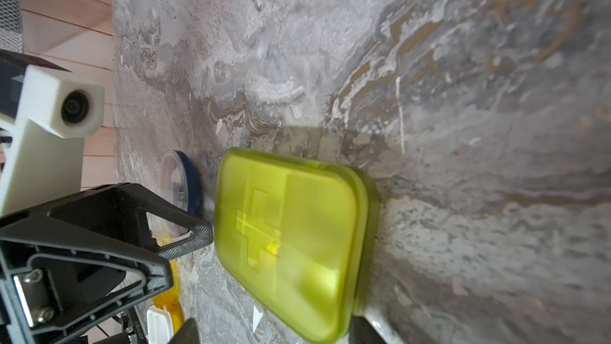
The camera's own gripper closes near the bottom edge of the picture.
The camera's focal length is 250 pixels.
<question>How far is the dark round pillbox seen at <182, 189> from the end effector fingertips in meters?</question>
<answer>0.157</answer>
